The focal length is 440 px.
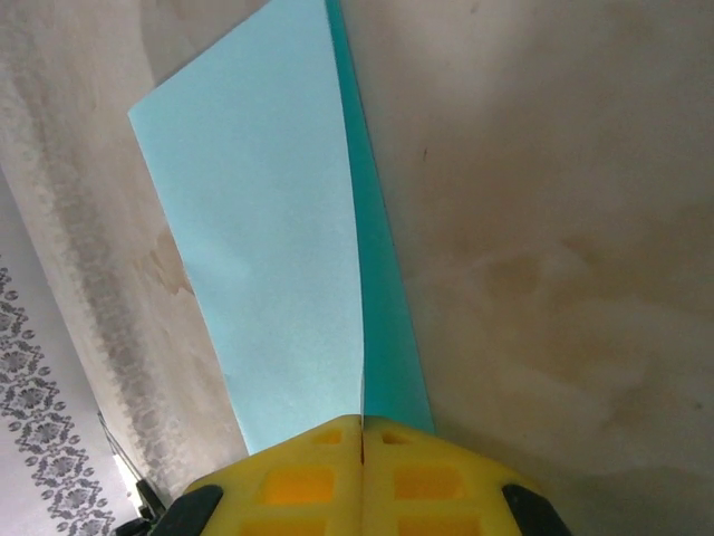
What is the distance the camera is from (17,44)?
25.8 centimetres

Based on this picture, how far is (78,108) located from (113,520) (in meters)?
0.740

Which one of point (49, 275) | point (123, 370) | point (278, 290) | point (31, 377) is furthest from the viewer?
point (31, 377)

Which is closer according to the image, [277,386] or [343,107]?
[343,107]

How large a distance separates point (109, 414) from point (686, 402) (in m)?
0.639

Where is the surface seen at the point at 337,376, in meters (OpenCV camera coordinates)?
(-0.005, 0.025, 0.106)

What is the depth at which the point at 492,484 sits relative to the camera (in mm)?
64

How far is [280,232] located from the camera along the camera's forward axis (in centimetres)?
10.5

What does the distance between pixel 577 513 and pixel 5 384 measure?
2.486 feet

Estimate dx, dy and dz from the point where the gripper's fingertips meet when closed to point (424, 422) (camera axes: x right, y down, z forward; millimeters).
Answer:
(13, -5, -4)

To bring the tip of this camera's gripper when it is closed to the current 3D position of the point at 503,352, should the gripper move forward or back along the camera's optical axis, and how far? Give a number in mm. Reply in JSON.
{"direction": "back", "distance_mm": 22}

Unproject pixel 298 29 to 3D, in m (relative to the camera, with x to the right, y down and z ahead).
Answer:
(-0.011, -0.045, 0.081)

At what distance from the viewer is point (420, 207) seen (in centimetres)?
7.4

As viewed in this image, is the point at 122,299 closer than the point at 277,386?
No

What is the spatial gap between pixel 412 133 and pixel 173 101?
0.090m

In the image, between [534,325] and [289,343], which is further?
[289,343]

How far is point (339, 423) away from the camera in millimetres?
85

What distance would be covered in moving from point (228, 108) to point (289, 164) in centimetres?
2.6

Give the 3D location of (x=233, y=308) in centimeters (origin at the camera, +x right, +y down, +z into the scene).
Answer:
(-4.0, 1.2, 14.1)

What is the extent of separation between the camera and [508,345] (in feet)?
0.230

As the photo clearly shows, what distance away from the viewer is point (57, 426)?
64.8 cm

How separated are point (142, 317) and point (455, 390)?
0.219 metres

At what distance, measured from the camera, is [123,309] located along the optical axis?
0.924 ft

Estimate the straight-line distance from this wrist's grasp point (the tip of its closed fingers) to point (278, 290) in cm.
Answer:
4.3

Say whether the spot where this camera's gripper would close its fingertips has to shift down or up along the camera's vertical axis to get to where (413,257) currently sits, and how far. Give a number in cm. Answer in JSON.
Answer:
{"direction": "up", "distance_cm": 3.8}

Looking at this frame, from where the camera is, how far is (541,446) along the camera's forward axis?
72mm

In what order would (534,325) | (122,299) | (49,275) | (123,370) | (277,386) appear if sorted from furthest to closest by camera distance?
(49,275)
(123,370)
(122,299)
(277,386)
(534,325)
